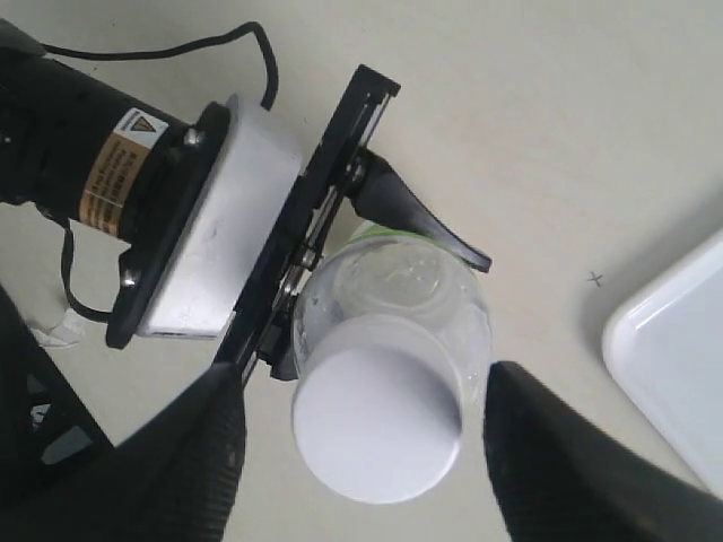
Which one is farther, camera-wise: the point at x=183, y=367 or the cap seen at x=375, y=425? Answer: point at x=183, y=367
Which one is farther, camera-wise: the point at x=73, y=358 or the point at x=119, y=302? Answer: point at x=73, y=358
Which one is farther, camera-wise: the point at x=373, y=296 or the point at x=402, y=404? Answer: point at x=373, y=296
Which one is farther, camera-wise: the point at x=73, y=488 or the point at x=212, y=149? Answer: point at x=212, y=149
I want to know how far the cap seen at x=375, y=425 is from the point at x=402, y=404. (Unit: m) Number only. Answer: 0.008
Could you tell me how far apart the point at x=73, y=488 and the point at x=212, y=149 really are (m)? Number only. Answer: 0.101
